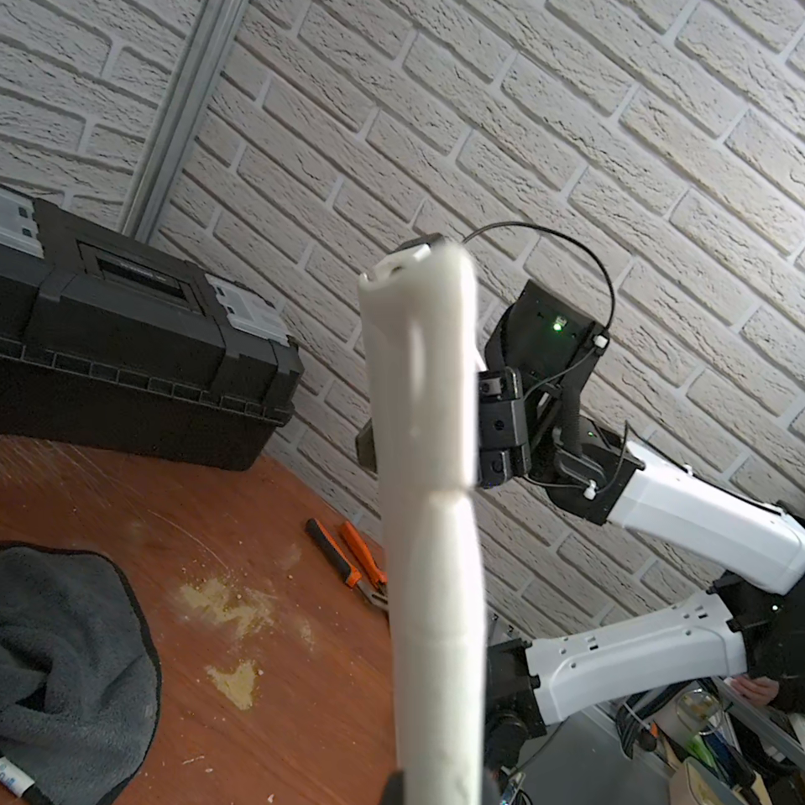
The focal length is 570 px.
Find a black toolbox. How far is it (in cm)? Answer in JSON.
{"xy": [39, 326], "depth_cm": 52.2}
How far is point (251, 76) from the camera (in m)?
0.752
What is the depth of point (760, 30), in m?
0.606
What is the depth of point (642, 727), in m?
0.822
